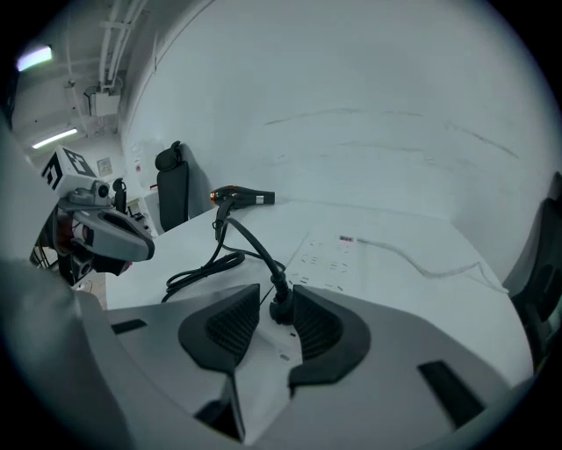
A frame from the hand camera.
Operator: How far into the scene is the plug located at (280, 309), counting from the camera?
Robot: 11.7 cm, roughly.
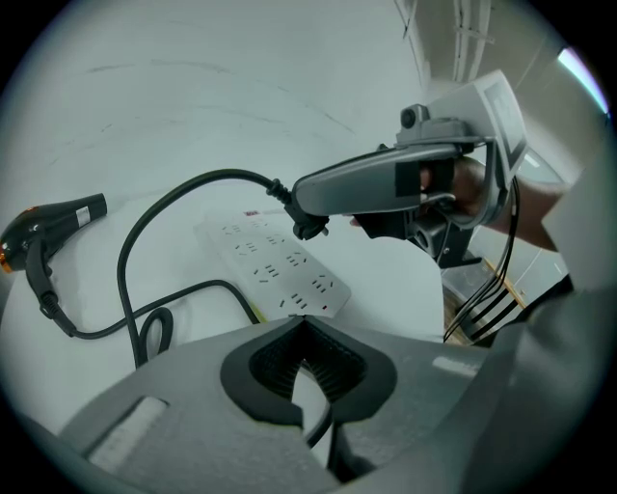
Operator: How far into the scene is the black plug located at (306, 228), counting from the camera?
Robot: 10.9 cm, roughly.
